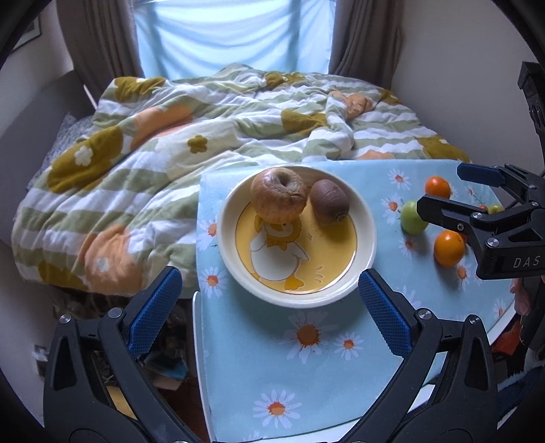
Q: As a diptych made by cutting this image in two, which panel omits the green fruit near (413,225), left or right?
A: Left
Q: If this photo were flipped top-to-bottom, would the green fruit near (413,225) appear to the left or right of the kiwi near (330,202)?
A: Right
